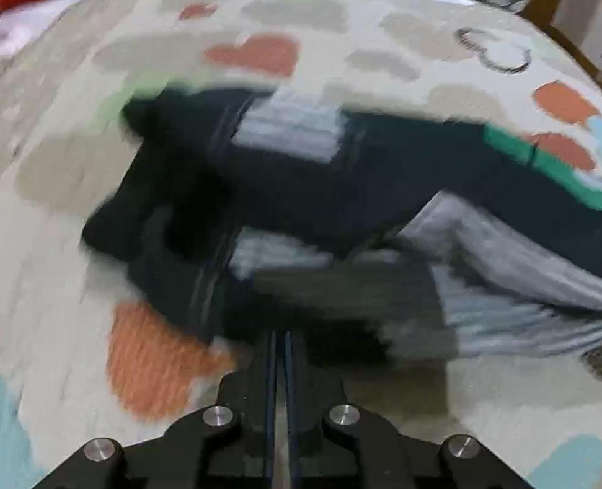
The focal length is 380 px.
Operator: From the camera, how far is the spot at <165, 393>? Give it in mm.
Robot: Roughly 143 millimeters.
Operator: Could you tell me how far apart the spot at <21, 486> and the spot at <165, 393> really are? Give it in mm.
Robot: Just about 85 millimeters.
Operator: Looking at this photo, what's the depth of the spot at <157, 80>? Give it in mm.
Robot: About 284 millimeters.
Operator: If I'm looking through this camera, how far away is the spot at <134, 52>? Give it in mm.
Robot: Roughly 315 millimeters.
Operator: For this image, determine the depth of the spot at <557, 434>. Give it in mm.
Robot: Somewhere near 145 millimeters.
